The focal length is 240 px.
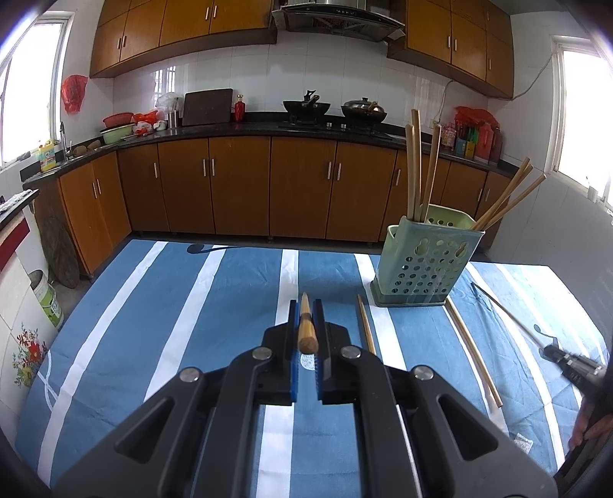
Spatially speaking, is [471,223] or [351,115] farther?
[351,115]

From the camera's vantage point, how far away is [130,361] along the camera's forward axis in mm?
201

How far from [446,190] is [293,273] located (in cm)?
150.6

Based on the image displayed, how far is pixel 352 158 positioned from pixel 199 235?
47.30 inches

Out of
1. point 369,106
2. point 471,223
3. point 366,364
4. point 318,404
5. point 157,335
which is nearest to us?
point 366,364

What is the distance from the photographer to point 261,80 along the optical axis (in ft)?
4.837

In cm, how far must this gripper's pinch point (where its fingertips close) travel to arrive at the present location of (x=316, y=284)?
23.3

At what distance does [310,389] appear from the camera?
219 mm

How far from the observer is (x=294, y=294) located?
33.9 centimetres

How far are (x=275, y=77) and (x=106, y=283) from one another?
1832 mm

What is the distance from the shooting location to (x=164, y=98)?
1.406 m

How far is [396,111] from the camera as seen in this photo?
63.40 inches

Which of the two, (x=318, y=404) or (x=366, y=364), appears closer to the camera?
(x=366, y=364)

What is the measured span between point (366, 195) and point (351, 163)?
0.231 m

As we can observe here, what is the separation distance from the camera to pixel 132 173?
4.172 feet

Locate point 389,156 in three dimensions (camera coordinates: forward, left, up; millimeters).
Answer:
(1297, -512, 571)

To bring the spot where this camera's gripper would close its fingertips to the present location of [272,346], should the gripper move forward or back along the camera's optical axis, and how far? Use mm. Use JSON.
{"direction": "back", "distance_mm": 51}

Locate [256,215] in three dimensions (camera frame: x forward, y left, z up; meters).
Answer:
(1.506, 0.325, 0.229)

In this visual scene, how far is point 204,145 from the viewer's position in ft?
4.027

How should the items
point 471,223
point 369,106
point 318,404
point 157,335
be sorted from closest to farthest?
1. point 318,404
2. point 157,335
3. point 471,223
4. point 369,106

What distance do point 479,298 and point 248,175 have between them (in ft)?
4.353

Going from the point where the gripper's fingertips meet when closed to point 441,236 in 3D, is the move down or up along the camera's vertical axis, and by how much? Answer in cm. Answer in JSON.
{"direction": "up", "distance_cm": 5.2}

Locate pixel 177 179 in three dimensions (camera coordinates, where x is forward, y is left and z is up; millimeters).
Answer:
(1332, 845, 464)

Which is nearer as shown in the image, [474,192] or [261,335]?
[261,335]

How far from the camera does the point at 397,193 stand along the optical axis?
1431 mm

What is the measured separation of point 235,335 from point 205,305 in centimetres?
6.8

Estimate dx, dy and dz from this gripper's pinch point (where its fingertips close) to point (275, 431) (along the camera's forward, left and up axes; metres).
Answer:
(0.043, 0.029, -0.138)
